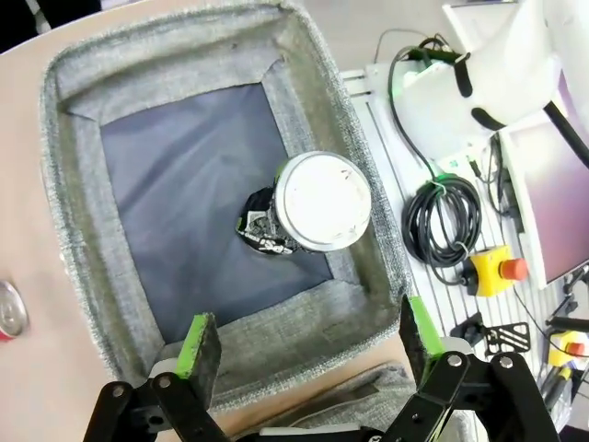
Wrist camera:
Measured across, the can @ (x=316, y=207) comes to 51mm.
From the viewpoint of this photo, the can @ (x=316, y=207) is 178mm away.
